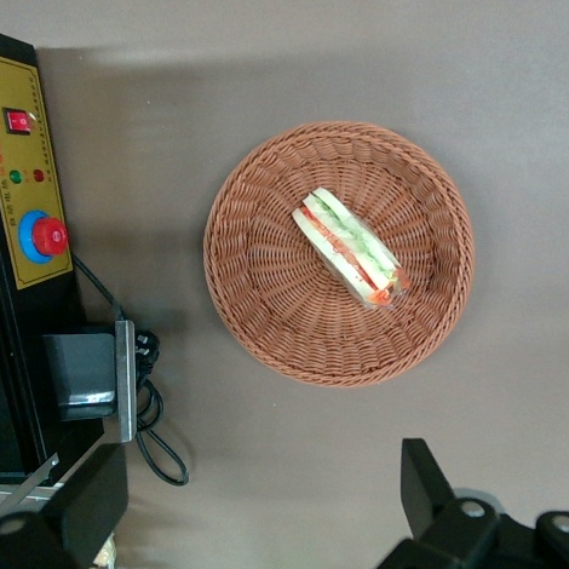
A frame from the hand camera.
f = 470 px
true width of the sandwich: 0.052 m
